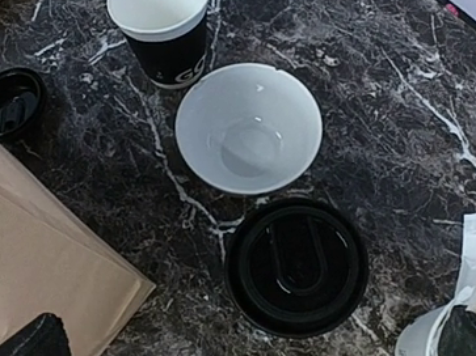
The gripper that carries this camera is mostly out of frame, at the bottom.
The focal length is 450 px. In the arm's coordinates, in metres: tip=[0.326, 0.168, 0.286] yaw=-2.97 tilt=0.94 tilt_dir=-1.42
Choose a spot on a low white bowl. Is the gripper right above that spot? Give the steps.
Low white bowl: pixel (248, 127)
Spot straight below the gripper: (246, 342)
Offset right in the image ~ 0.001 m
Offset up in the image ~ 0.188 m
Image right, in the arm's axes = (cos(yaw), sin(yaw)) = (cos(-2.97), sin(-2.97)) = (-0.985, -0.171)
Image up, in the arm's axes = (-sin(yaw), cos(yaw)) = (0.171, -0.985)
Move = offset right * image right + offset up * image up = 0.001 * (-0.985, -0.171) + 0.188 * (0.171, -0.985) = (0.031, -0.185) m
Goal = tip + move = (0.326, 0.168) + (0.031, -0.185) = (0.357, -0.017) m
Length of the move = sqrt(0.031**2 + (-0.185)**2) = 0.188 m
Lined up (within 0.02 m)? 0.188 >= 0.02, so no
